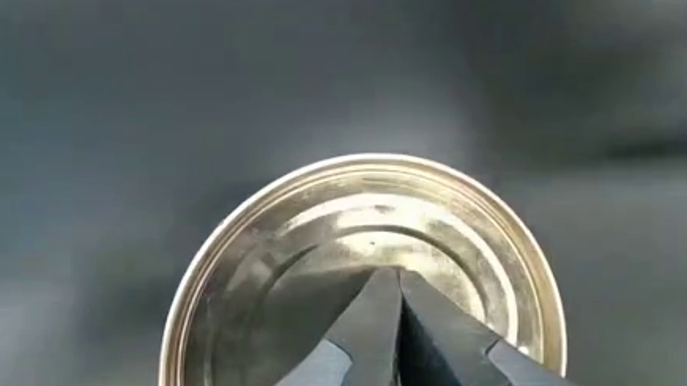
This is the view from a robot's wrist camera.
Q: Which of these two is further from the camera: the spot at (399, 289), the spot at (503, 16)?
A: spot at (503, 16)
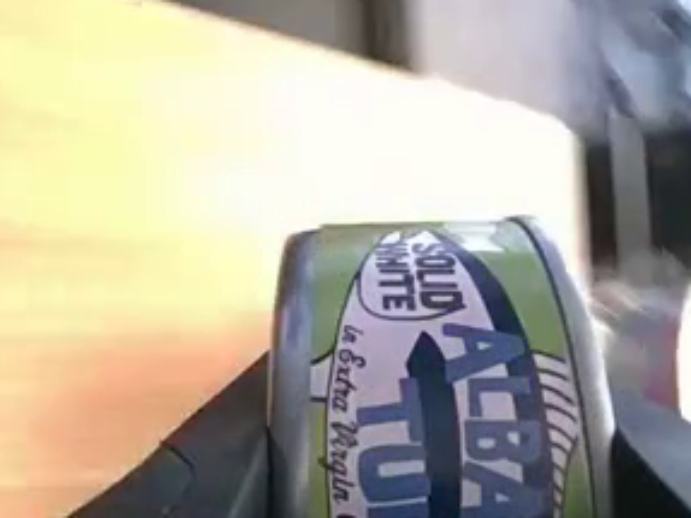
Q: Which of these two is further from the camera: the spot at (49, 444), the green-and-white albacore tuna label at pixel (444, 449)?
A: spot at (49, 444)
